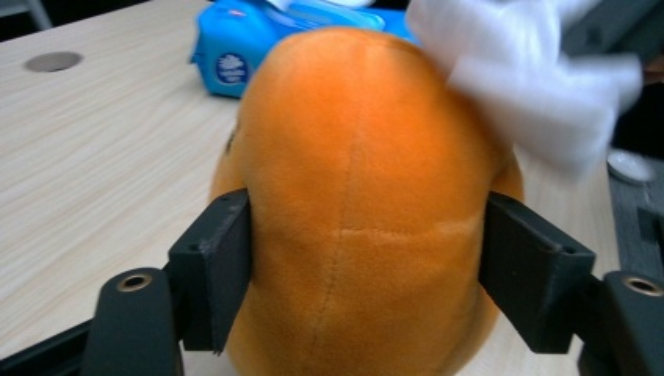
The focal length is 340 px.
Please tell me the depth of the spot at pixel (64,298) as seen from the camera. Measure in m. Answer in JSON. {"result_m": 0.171}
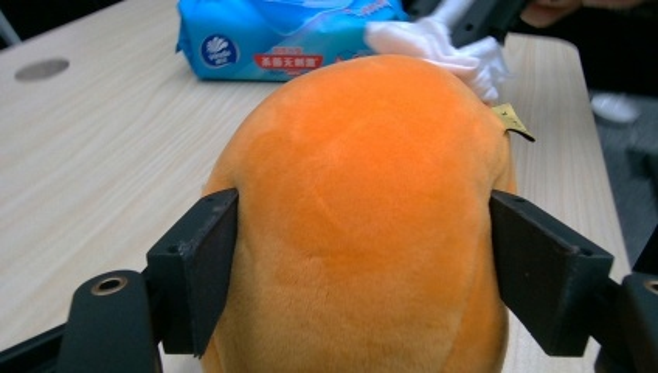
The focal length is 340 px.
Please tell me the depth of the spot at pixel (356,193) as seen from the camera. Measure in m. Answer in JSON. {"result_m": 0.076}
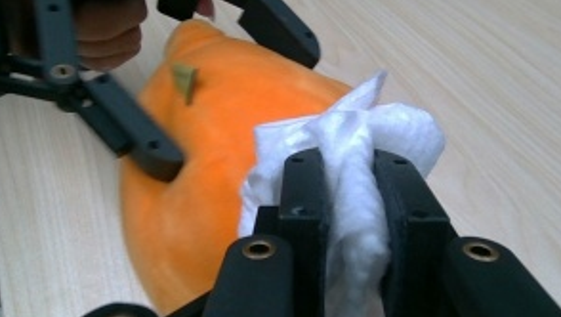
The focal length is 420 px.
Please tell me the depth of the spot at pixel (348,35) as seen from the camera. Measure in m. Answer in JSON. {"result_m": 0.328}
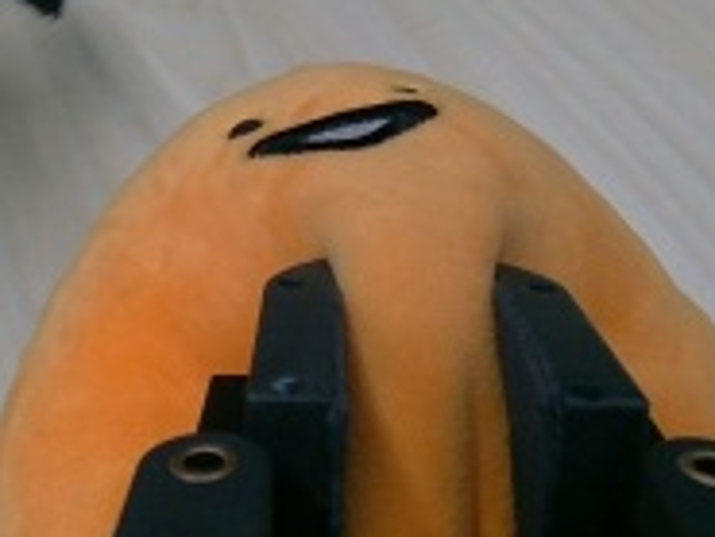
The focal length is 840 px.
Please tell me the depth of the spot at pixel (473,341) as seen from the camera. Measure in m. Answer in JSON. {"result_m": 0.089}
